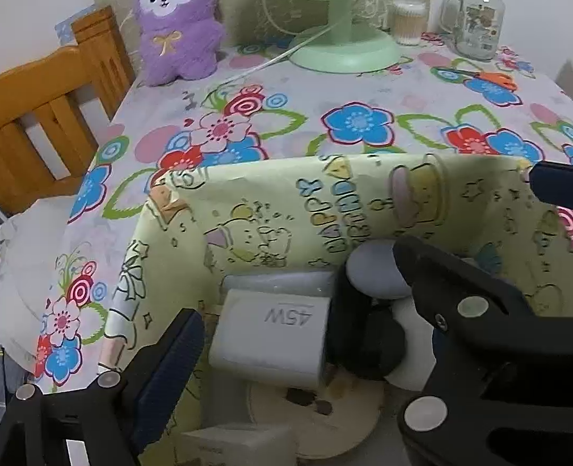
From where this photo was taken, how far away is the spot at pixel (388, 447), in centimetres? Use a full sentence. In camera coordinates, the spot at pixel (388, 447) has a depth of 14.1 centimetres.
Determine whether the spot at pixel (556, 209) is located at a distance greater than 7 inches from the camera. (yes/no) no
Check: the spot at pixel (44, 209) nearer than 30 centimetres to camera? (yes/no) no
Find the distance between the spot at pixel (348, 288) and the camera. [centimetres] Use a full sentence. The estimated depth of the spot at pixel (348, 288) from the camera is 16.4 centimetres.
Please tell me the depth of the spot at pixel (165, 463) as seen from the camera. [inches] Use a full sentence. Relative to the camera, the spot at pixel (165, 463) sits at a depth of 4.1 inches.
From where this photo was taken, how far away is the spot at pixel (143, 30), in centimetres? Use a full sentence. In this image, the depth of the spot at pixel (143, 30) is roughly 37.9 centimetres.
